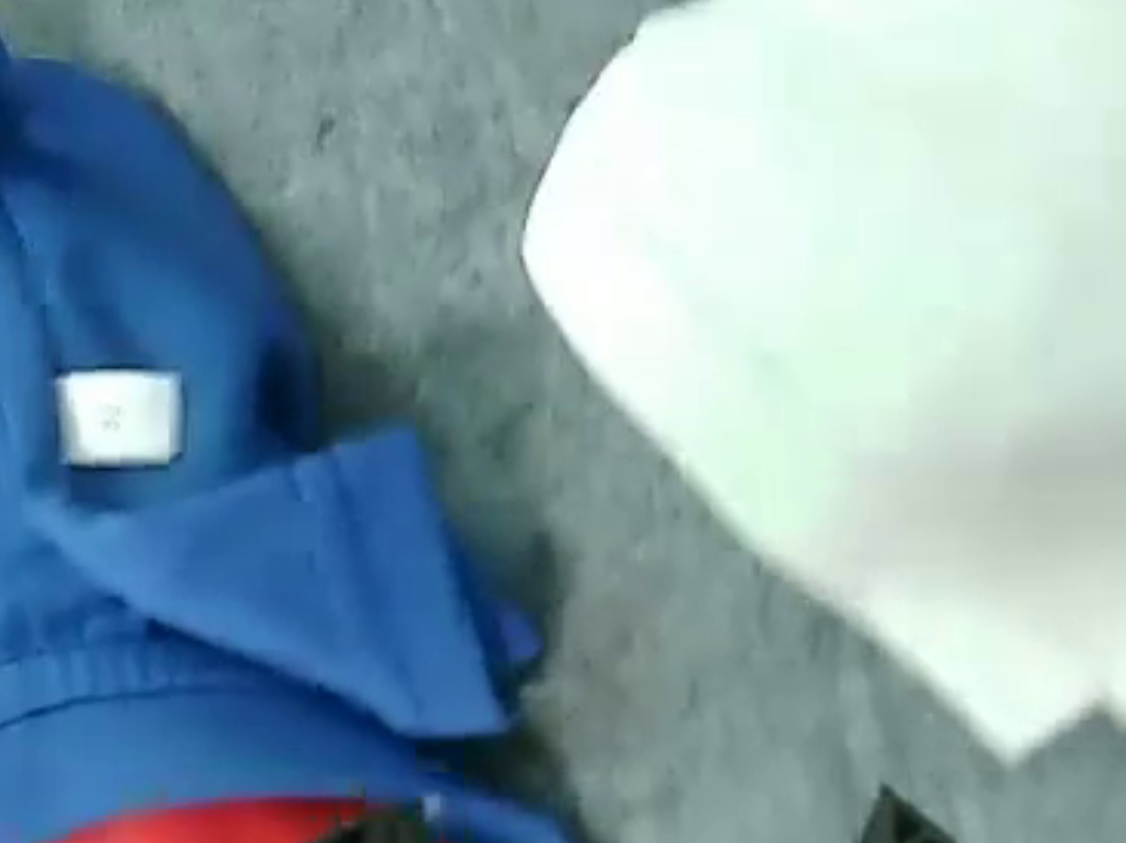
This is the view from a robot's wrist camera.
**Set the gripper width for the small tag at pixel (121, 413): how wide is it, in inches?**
0.7 inches

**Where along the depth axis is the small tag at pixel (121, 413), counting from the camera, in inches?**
8.0 inches

